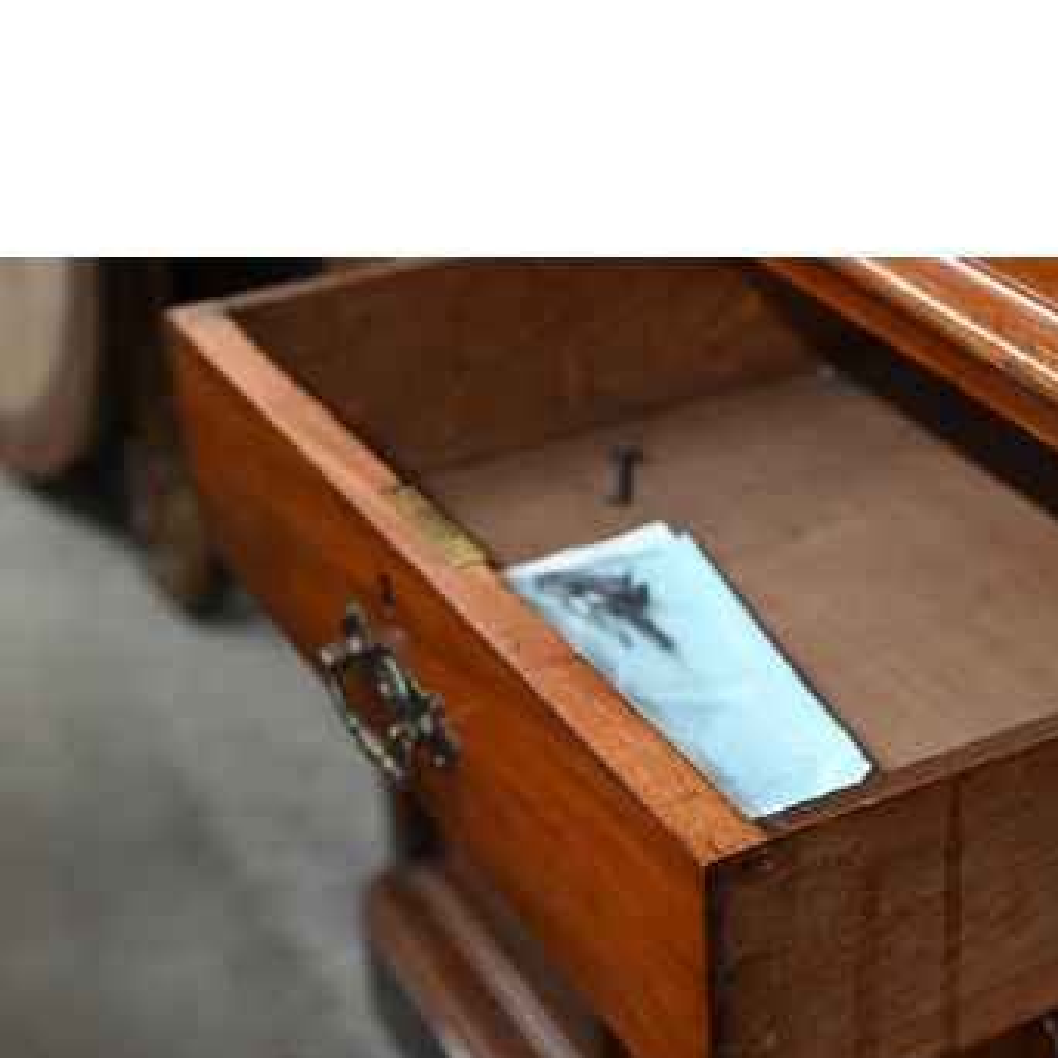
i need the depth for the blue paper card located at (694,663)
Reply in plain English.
I'd say 5.2 ft.
